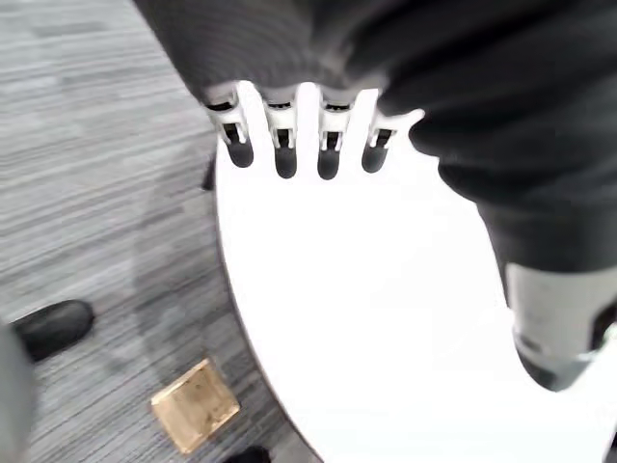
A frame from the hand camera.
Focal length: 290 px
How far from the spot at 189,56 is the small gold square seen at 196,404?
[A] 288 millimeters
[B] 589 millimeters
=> [B]
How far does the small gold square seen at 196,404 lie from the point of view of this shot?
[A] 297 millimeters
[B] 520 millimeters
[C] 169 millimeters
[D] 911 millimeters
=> [B]
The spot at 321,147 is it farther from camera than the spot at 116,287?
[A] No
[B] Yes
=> [A]
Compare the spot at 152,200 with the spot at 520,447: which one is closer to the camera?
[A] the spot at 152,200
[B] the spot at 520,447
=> [B]
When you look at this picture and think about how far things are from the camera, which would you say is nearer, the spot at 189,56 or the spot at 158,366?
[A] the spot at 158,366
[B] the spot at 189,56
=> [B]
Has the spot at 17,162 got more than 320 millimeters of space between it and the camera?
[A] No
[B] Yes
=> [B]
